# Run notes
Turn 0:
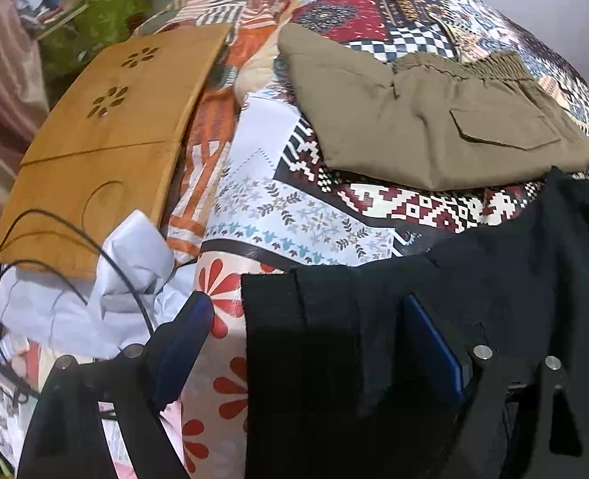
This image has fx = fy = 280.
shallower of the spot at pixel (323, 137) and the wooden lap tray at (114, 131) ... the spot at pixel (323, 137)
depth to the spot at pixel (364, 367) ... 10.0 centimetres
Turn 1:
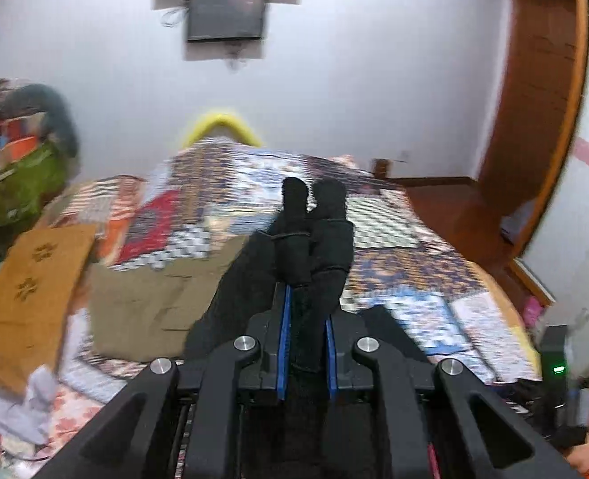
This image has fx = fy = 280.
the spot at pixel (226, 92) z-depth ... 128.5 centimetres
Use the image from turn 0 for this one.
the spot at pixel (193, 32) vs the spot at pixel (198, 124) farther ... the spot at pixel (193, 32)
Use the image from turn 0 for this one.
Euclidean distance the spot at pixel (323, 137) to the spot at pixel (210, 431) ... 17.9 centimetres
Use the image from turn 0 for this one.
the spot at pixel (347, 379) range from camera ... 9.8 centimetres
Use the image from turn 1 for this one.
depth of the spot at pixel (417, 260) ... 50.8 centimetres
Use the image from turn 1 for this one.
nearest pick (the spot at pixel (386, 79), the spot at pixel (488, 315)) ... the spot at pixel (488, 315)
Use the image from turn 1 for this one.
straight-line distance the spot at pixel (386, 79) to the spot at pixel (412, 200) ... 86.2 centimetres
